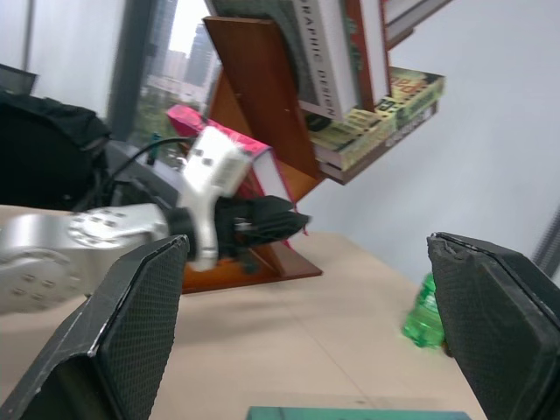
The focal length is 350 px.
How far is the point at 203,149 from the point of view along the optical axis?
0.977 feet

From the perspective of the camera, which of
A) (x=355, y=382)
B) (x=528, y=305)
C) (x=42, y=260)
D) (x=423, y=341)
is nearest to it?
(x=528, y=305)

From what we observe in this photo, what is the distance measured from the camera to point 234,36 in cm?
48.0

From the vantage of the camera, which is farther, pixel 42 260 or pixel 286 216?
pixel 286 216

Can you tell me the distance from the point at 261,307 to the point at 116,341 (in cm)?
45.5

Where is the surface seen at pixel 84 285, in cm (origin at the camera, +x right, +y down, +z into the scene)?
(-14.0, 5.6, 24.9)

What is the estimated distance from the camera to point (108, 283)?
0.231 feet

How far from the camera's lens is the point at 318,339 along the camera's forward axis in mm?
466

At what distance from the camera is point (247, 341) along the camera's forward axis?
1.376ft

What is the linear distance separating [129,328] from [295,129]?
484 mm

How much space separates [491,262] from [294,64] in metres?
0.42

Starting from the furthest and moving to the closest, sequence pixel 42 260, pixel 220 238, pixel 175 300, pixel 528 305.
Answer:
pixel 220 238, pixel 42 260, pixel 175 300, pixel 528 305

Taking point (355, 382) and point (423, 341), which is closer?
point (355, 382)

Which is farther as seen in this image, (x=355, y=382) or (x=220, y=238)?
(x=355, y=382)

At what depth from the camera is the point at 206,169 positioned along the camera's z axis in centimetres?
29.0

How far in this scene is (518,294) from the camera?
6.5cm

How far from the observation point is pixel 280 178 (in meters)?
0.43

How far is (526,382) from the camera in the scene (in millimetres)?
60

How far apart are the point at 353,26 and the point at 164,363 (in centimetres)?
37.9

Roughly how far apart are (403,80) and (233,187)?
0.39m

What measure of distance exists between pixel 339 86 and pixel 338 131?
0.382ft

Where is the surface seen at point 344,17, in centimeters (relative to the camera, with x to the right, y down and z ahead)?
(7.2, -20.2, 36.0)

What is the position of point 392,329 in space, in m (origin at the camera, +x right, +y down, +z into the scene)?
(0.185, 0.191, 0.546)
